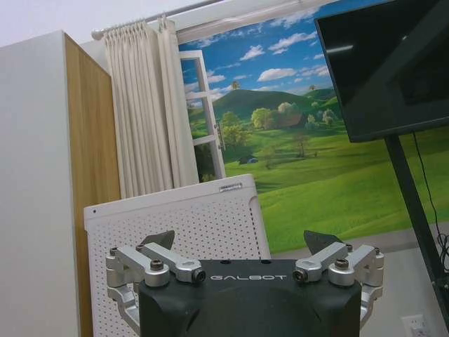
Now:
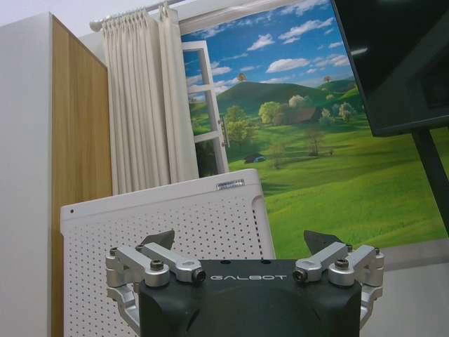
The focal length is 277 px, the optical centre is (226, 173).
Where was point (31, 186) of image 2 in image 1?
[55, 189]
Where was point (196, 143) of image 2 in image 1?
[195, 146]
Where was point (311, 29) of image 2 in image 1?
[297, 41]
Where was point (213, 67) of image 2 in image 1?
[209, 75]
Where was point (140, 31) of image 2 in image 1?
[141, 42]
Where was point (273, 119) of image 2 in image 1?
[264, 124]
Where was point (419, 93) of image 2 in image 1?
[388, 105]
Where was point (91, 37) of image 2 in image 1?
[92, 44]
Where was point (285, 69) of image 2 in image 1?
[275, 78]
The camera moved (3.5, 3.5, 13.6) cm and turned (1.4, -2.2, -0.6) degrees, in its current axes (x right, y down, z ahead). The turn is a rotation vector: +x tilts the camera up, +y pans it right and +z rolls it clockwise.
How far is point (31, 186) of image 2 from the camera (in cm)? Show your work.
In image 1: (55, 189)
Lens distortion: small
Without the rotation = (55, 189) rotated by (-1.4, 2.2, 0.6) degrees = (69, 194)
Disparity in x = 69 - 31 = 38 px
Pixels from centre = 69 - 226 = -157 px
Depth = (focal length × move right - pixels from centre × move ahead) / disparity = (277 × 3.5 - (-157) × 13.6) / 38 = (969.5 - (-2135.2)) / 38 = 3104.7 / 38 = 81.7 cm
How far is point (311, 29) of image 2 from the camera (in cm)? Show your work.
In image 1: (297, 41)
Lens distortion: small
Without the rotation = (297, 41) rotated by (-1.4, 2.2, 0.6) degrees = (309, 49)
Disparity in y = 49 - 29 = 20 px
Pixels from centre = 49 - 173 = -124 px
Depth = (focal length × move down - pixels from centre × move ahead) / disparity = (277 × 3.5 - (-124) × 13.6) / 20 = (969.5 - (-1686.4)) / 20 = 2655.9 / 20 = 132.8 cm
